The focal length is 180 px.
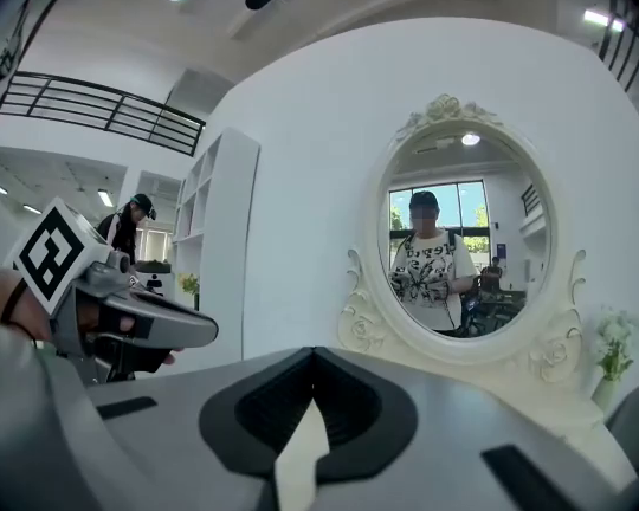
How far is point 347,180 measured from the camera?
611 mm

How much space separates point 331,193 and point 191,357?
1039mm

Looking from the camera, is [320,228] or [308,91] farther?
[308,91]

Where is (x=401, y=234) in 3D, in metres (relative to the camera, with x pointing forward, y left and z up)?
(0.474, -0.228, 0.057)

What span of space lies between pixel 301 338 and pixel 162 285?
1.801 meters

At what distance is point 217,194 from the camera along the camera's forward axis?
0.838 meters

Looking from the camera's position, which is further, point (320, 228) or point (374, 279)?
point (320, 228)

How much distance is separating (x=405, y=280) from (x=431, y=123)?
0.453m

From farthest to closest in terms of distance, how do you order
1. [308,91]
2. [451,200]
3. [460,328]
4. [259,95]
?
[259,95], [308,91], [451,200], [460,328]

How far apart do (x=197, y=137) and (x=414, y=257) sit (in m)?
3.716

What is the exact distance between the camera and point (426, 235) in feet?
1.424

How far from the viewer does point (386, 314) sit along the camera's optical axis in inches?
17.46

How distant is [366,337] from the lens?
46.9cm

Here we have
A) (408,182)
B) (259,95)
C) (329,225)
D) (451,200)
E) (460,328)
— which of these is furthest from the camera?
(259,95)

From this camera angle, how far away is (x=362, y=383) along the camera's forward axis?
60 mm

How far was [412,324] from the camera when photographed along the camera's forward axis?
40.3 centimetres

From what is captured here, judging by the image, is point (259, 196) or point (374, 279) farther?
point (259, 196)

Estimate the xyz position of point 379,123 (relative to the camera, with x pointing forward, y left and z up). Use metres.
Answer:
(0.533, -0.213, 0.462)

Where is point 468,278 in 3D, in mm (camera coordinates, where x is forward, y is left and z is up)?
(360, -355, -54)

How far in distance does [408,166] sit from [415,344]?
49.0 cm

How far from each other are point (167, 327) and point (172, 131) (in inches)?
150.73

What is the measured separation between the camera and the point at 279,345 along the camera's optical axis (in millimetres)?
755

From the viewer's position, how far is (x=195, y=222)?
985 millimetres
